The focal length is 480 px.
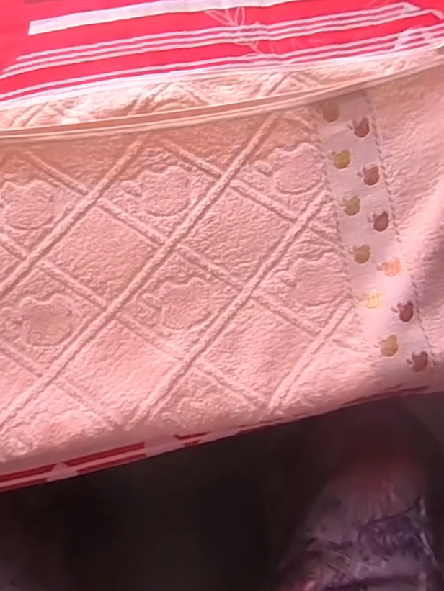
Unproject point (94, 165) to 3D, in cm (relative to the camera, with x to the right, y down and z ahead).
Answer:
(-12.0, -12.0, 42.7)

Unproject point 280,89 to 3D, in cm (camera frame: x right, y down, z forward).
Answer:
(5.4, -20.7, 49.2)

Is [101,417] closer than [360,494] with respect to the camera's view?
Yes

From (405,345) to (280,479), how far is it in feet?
0.663

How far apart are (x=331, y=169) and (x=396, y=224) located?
0.080m

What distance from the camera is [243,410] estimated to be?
41.4 centimetres

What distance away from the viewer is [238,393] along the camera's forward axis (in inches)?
16.36

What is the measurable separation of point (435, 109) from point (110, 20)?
338 millimetres

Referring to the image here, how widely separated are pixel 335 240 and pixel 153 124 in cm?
20.0

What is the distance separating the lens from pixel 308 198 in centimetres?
45.7

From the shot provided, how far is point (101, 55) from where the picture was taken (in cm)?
47.8

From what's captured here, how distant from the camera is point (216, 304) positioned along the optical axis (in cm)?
43.3

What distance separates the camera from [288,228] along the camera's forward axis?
1.478 feet

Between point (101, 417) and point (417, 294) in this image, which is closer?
point (101, 417)

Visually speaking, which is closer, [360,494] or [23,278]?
[23,278]

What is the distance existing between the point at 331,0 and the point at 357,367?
397mm

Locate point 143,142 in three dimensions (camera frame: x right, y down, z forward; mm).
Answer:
(-75, -141, 432)

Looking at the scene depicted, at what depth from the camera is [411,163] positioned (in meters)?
0.473

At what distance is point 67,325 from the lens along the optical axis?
0.409m

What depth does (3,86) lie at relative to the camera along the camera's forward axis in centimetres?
45.9

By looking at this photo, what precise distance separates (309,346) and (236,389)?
0.250 feet
